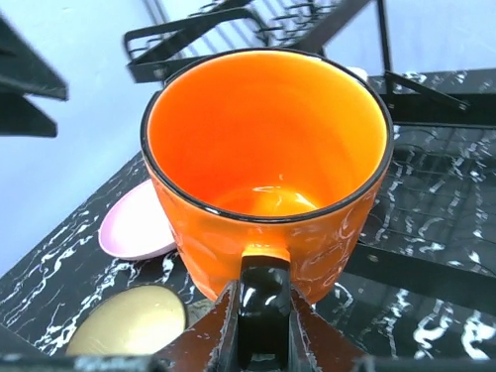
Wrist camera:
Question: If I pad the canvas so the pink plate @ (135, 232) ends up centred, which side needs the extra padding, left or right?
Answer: left

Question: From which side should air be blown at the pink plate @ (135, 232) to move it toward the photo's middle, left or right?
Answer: left

